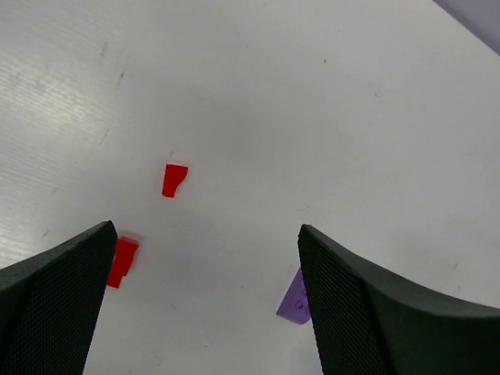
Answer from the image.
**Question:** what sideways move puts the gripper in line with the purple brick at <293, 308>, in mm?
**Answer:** 90 mm to the right.

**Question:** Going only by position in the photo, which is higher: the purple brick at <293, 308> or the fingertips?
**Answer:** The fingertips.

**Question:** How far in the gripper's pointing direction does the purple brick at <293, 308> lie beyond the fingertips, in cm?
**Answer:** 7.6 cm.

